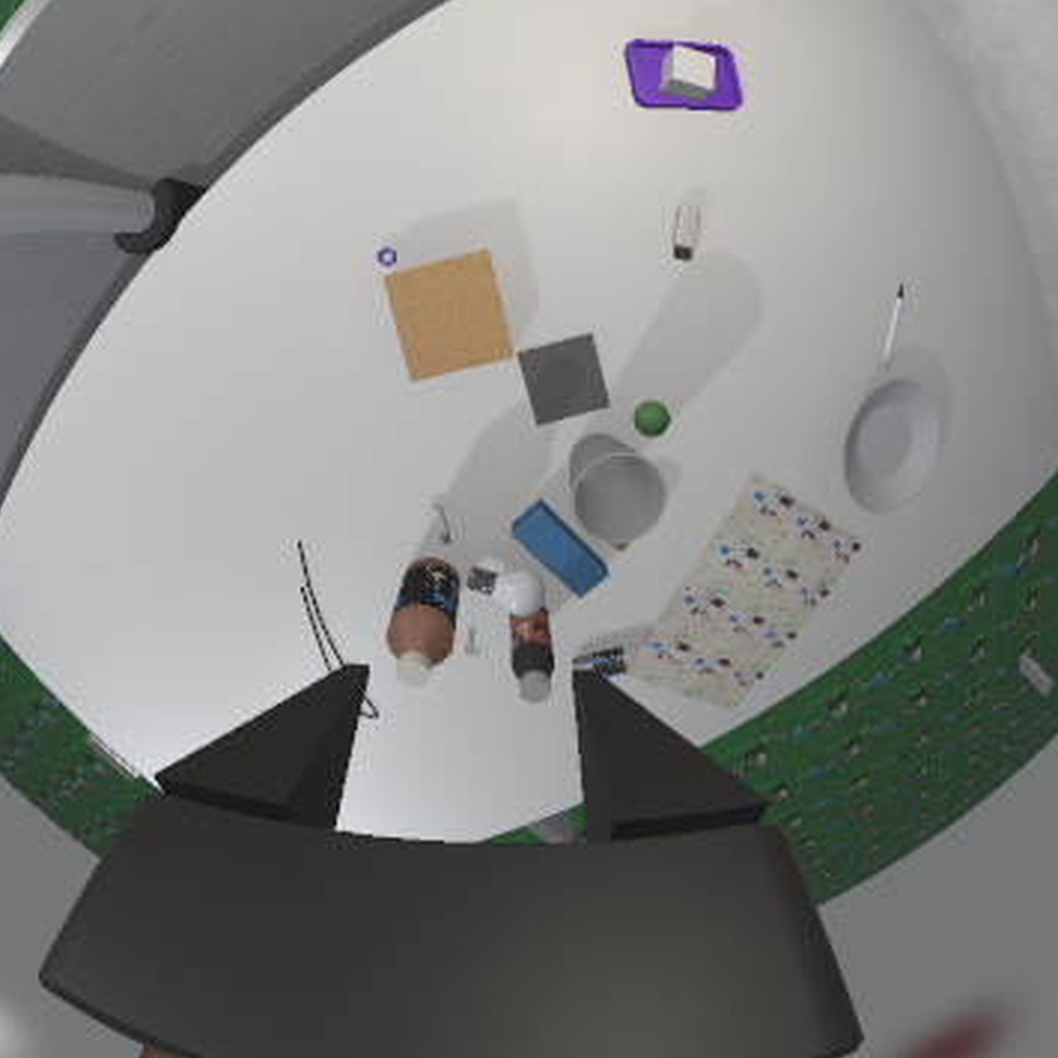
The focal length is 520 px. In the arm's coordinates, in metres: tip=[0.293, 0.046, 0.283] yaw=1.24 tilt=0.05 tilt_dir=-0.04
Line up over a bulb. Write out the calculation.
Bulb: pixel (511, 588)
Where the gripper would land: (488, 408)
Error right in the image ≈ 0.022 m
Error up in the image ≈ -0.173 m
Image right, in the arm's axes = (cos(yaw), sin(yaw)) = (cos(1.24), sin(1.24)) = (0.325, 0.946)
Image up, in the arm's axes = (-sin(yaw), cos(yaw)) = (-0.946, 0.325)
Move = error right × image right + error up × image up = 0.022 × (0.325, 0.946) + (-0.173) × (-0.946, 0.325) = (0.171, -0.035) m
Goal = tip + move = (0.293, 0.046) + (0.171, -0.035) = (0.464, 0.011) m
Length of the move = √(0.171² + (-0.035)²) = 0.175 m
Lined up to begin with (within 0.02 m)? 0.175 ≥ 0.02, so no
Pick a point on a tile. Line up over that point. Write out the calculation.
Tile: pixel (564, 379)
Where the gripper would land: (488, 408)
Error right in the image ≈ 0.071 m
Error up in the image ≈ 0.028 m
Image right, in the arm's axes = (cos(yaw), sin(yaw)) = (cos(1.24), sin(1.24)) = (0.325, 0.946)
Image up, in the arm's axes = (-sin(yaw), cos(yaw)) = (-0.946, 0.325)
Move = error right × image right + error up × image up = 0.071 × (0.325, 0.946) + 0.028 × (-0.946, 0.325) = (-0.003, 0.076) m
Goal = tip + move = (0.293, 0.046) + (-0.003, 0.076) = (0.290, 0.122) m
Length of the move = √((-0.003)² + 0.076²) = 0.076 m
Lined up to begin with (within 0.02 m)? 0.076 ≥ 0.02, so no
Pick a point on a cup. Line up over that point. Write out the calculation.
Cup: pixel (615, 490)
Where the gripper would land: (488, 408)
Error right in the image ≈ 0.123 m
Error up in the image ≈ -0.074 m
Image right, in the arm's axes = (cos(yaw), sin(yaw)) = (cos(1.24), sin(1.24)) = (0.325, 0.946)
Image up, in the arm's axes = (-sin(yaw), cos(yaw)) = (-0.946, 0.325)
Move = error right × image right + error up × image up = 0.123 × (0.325, 0.946) + (-0.074) × (-0.946, 0.325) = (0.110, 0.092) m
Goal = tip + move = (0.293, 0.046) + (0.110, 0.092) = (0.403, 0.138) m
Length of the move = √(0.110² + 0.092²) = 0.143 m
Lined up to begin with (within 0.02 m)? 0.143 ≥ 0.02, so no
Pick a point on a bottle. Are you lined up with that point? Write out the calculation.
Bottle: pixel (424, 618)
Where the gripper would land: (488, 408)
Error right in the image ≈ -0.057 m
Error up in the image ≈ -0.164 m
Image right, in the arm's axes = (cos(yaw), sin(yaw)) = (cos(1.24), sin(1.24)) = (0.325, 0.946)
Image up, in the arm's axes = (-sin(yaw), cos(yaw)) = (-0.946, 0.325)
Move = error right × image right + error up × image up = -0.057 × (0.325, 0.946) + (-0.164) × (-0.946, 0.325) = (0.137, -0.107) m
Goal = tip + move = (0.293, 0.046) + (0.137, -0.107) = (0.430, -0.061) m
Length of the move = √(0.137² + (-0.107)²) = 0.174 m
Lined up (within 0.02 m)? 0.174 ≥ 0.02, so no
